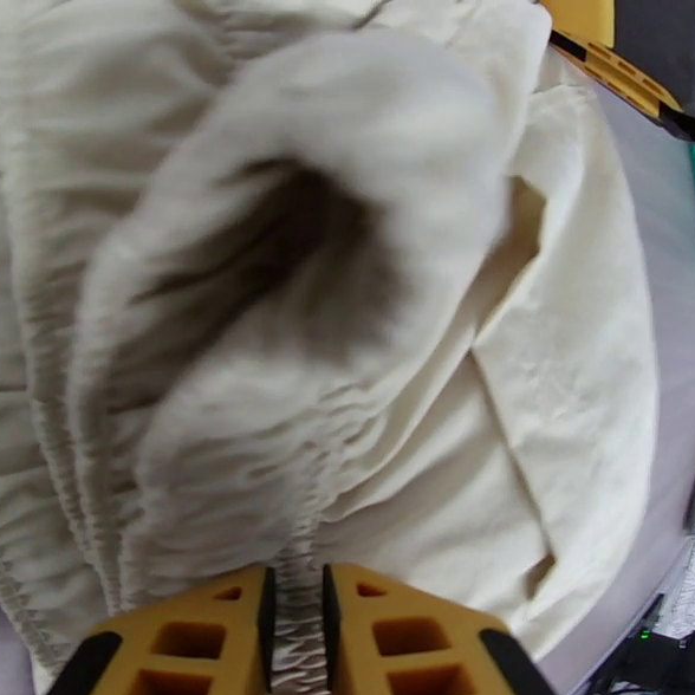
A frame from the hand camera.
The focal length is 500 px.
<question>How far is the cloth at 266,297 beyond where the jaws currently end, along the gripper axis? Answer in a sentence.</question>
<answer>For the fingertips to be even with the cloth at 266,297, the arm must advance 2.9 cm.</answer>
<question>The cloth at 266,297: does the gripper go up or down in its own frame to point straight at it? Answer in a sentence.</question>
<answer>For pointing at the cloth at 266,297, the required vertical shift in gripper coordinates is up.</answer>
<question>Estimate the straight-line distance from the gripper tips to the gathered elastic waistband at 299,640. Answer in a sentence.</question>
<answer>From the fingertips, the distance to the gathered elastic waistband at 299,640 comes to 1.1 cm.</answer>
